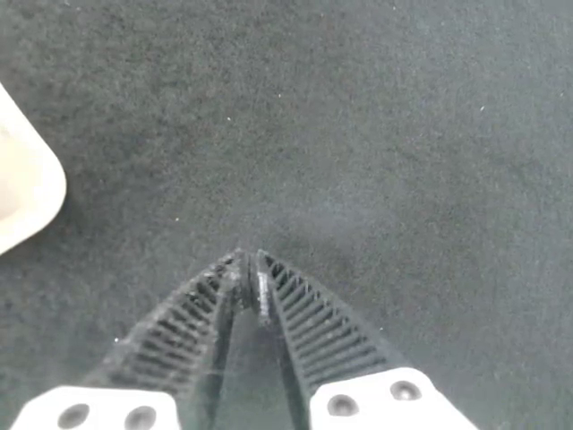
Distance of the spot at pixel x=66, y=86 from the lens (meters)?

Approx. 0.148 m

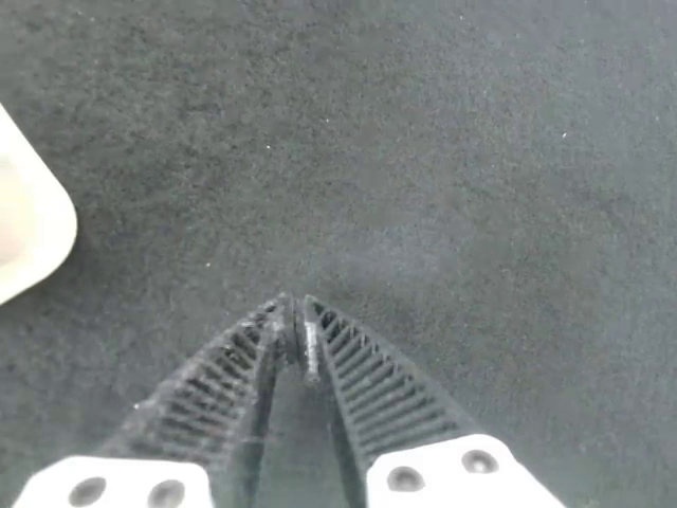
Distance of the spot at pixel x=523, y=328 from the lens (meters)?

Approx. 0.169 m

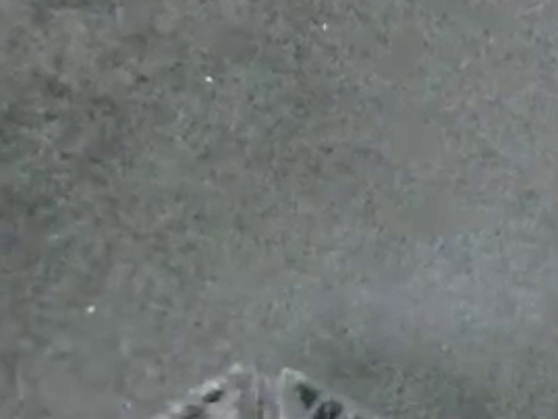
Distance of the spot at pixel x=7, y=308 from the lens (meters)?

Approx. 0.149 m

